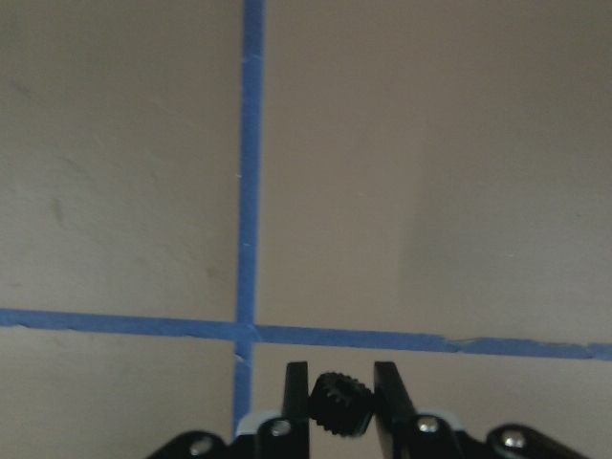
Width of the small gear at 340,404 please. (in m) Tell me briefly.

For the small gear at 340,404, the width is 0.019 m.

